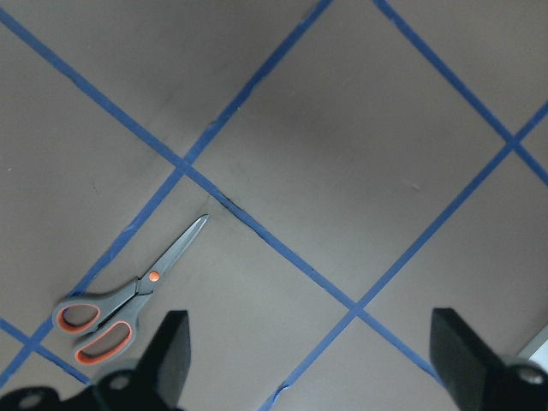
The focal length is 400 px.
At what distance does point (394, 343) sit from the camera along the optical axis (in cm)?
42.0

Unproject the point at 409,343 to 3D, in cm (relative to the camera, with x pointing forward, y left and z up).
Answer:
(42.2, -14.1, -14.8)

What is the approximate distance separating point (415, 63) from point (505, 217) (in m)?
0.186

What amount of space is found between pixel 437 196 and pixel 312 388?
0.782ft

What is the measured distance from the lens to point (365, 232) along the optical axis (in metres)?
0.400

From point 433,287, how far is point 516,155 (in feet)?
0.527

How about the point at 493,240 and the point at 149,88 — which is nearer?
the point at 149,88

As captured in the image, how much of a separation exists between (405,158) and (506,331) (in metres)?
0.226

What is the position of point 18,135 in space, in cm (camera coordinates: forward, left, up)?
(35.4, 23.2, 6.2)

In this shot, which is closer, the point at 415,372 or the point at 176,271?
the point at 176,271

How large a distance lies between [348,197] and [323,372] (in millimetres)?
185

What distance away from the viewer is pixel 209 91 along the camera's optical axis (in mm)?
366

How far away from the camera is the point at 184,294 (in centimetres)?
39.2

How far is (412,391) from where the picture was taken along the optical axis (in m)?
0.427

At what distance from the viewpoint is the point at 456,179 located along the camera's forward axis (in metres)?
0.402

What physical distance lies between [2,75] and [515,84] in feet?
1.589

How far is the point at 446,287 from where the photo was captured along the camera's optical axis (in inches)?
16.50

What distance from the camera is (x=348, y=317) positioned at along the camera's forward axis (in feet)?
1.344

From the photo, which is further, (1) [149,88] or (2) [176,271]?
(2) [176,271]

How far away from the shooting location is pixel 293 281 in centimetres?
39.7

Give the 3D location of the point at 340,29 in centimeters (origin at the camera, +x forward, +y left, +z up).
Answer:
(37.1, -5.9, 16.4)
